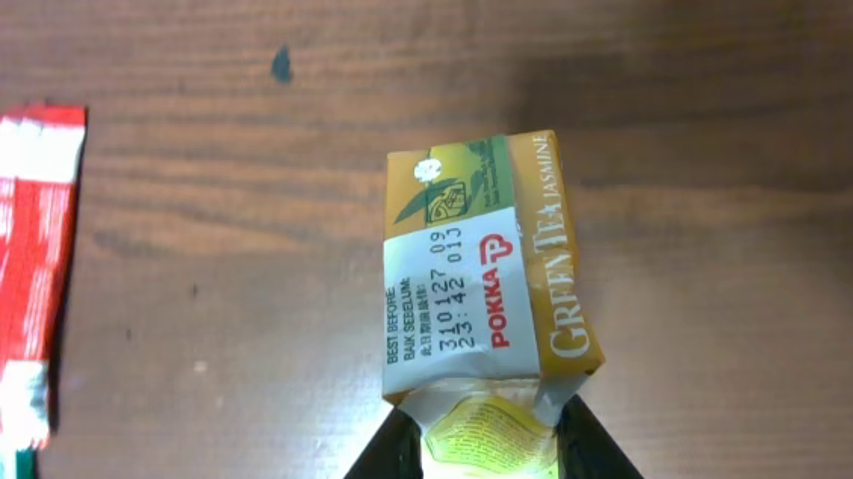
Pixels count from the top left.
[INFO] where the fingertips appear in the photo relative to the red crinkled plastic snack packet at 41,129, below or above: below
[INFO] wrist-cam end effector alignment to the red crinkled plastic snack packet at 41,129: left: 20.0 centimetres and up: 3.4 centimetres
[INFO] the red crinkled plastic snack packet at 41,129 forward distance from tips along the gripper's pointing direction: 15.3 centimetres
